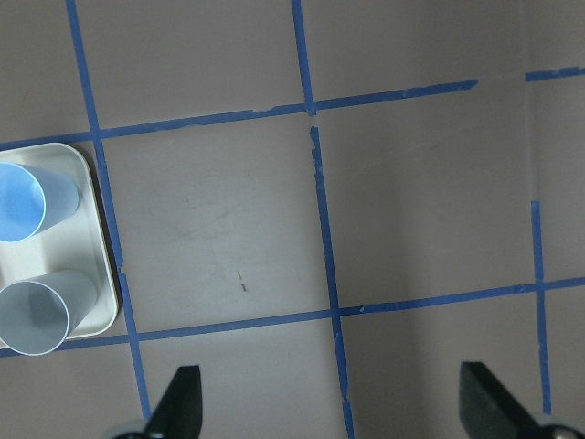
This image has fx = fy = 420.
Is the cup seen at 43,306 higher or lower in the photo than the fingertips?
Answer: higher
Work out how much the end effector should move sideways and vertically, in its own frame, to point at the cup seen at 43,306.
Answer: left by 0.291m, down by 0.070m
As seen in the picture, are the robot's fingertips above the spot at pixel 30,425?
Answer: yes
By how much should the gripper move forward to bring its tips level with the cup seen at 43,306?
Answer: 0.301m
